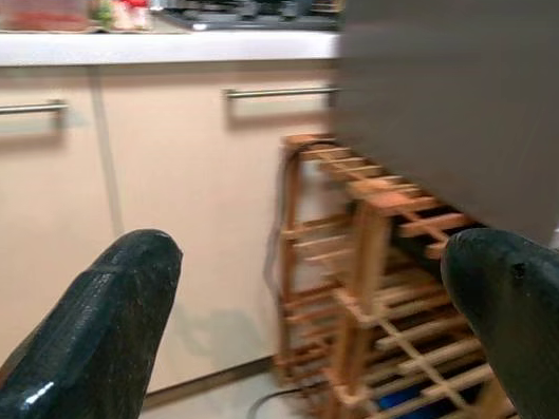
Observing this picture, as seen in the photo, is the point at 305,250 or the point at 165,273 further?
the point at 305,250

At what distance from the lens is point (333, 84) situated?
74.8cm

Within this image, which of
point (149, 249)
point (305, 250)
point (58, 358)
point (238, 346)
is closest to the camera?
point (58, 358)

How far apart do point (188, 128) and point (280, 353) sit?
570mm

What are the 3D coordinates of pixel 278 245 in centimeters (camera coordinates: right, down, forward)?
(-0.2, 7.4, 87.3)

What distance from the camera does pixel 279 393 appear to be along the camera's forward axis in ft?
3.392

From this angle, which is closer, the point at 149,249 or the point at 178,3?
the point at 149,249

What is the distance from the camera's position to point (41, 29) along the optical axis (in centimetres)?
57.3

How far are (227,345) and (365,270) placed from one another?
1.564 feet

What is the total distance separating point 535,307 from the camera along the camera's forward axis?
0.071 m

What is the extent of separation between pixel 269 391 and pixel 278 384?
0.085ft

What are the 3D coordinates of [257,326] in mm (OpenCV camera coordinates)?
(-50, 264, 960)

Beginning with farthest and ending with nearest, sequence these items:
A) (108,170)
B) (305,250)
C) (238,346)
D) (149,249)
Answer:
(238,346) → (305,250) → (108,170) → (149,249)

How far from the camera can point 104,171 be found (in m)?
0.666

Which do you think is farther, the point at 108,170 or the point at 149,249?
the point at 108,170

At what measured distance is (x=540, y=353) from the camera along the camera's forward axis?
70 millimetres

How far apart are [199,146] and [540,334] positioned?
672mm

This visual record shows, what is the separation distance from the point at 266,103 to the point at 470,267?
25.99 inches

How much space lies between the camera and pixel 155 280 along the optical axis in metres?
0.085

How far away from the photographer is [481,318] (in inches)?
3.47

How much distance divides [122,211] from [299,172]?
0.312m

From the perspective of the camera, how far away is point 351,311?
636mm

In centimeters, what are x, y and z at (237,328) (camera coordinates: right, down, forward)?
(-9.3, 26.3, 93.9)
